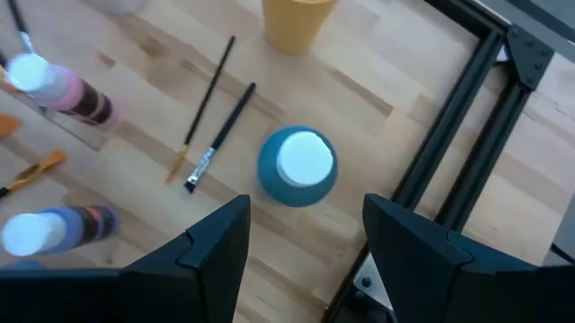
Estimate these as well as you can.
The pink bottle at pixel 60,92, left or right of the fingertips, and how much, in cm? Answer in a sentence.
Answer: I need to move sideways to line up with the pink bottle at pixel 60,92, and the move is 17.9 centimetres left.
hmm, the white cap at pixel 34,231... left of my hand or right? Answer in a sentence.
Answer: The side of the gripper that the white cap at pixel 34,231 is on is the left.
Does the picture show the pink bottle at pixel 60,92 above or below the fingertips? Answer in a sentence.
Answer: In the picture, the pink bottle at pixel 60,92 is above the fingertips.
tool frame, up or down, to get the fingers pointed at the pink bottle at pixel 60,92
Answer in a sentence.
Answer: To aim directly at the pink bottle at pixel 60,92, the end effector must shift, in its own frame, up.
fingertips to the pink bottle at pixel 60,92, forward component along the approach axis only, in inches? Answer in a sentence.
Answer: Projected onto the approach axis, the distance from the fingertips to the pink bottle at pixel 60,92 comes to 4.9 inches.
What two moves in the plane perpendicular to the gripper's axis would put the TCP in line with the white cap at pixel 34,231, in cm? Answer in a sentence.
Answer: To line the gripper up with the white cap at pixel 34,231 in its own frame, it should move 17.3 centimetres left and 5.3 centimetres down.
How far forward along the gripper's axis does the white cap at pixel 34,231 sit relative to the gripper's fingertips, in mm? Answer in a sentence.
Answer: Only counting the approach direction, the white cap at pixel 34,231 is forward of the fingertip plane by 62 millimetres.
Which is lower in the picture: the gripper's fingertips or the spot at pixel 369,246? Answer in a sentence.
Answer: The spot at pixel 369,246 is lower in the picture.
